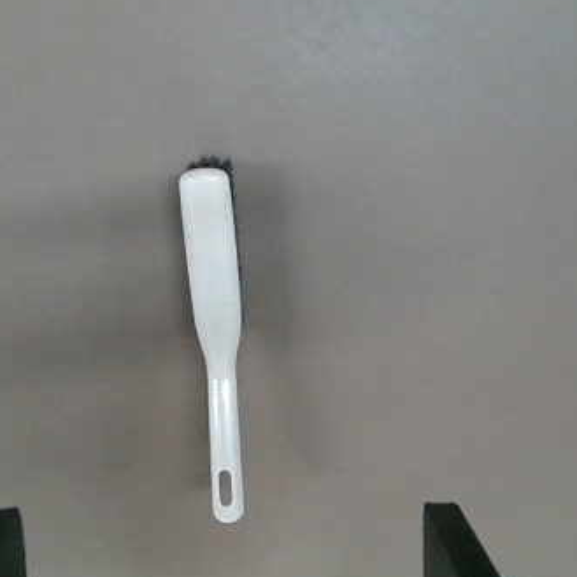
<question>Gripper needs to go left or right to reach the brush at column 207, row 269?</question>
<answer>left</answer>
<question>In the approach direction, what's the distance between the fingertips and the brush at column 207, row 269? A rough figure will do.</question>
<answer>approximately 0.38 meters</answer>
